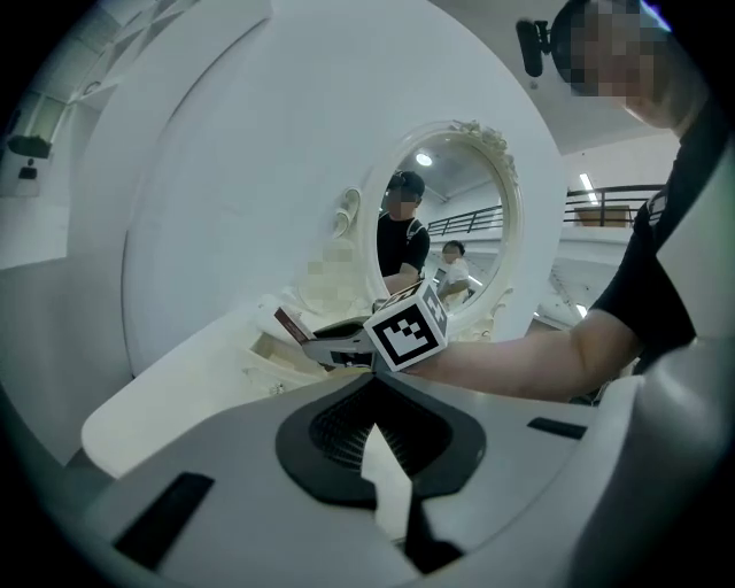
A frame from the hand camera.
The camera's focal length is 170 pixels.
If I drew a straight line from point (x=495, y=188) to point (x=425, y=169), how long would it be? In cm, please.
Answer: Roughly 28.1 cm.
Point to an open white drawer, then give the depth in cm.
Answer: (x=265, y=347), 30.4 cm
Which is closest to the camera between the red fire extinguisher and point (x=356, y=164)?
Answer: Red fire extinguisher not found.
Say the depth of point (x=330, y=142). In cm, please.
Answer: Roughly 36.9 cm.
